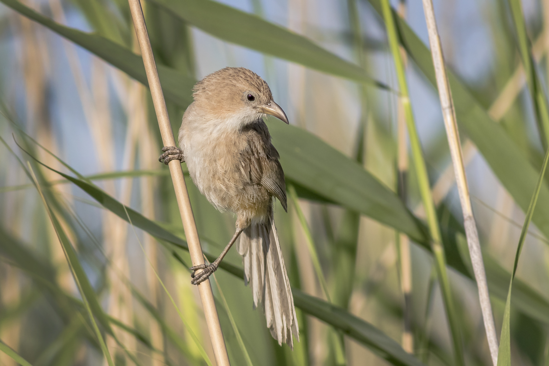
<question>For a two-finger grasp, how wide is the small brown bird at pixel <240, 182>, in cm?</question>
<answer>Roughly 5.2 centimeters.</answer>
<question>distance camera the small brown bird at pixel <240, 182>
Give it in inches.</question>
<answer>Estimated at 14.8 inches.</answer>
